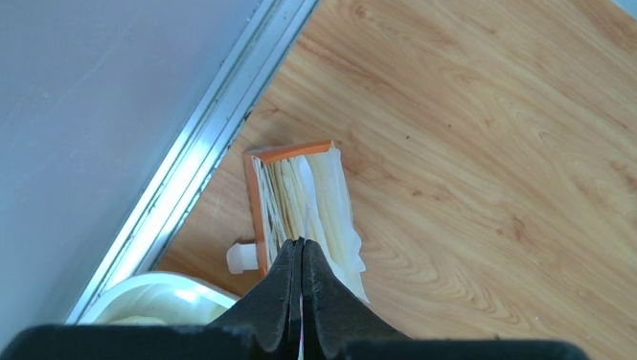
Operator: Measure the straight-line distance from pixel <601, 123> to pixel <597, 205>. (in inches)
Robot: about 3 in
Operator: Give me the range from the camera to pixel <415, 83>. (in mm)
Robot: about 408 mm
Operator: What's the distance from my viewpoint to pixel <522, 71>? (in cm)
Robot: about 42 cm
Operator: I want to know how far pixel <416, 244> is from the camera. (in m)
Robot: about 0.41 m
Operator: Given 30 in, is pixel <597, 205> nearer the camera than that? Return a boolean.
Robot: true
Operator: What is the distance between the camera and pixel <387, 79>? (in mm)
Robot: about 404 mm
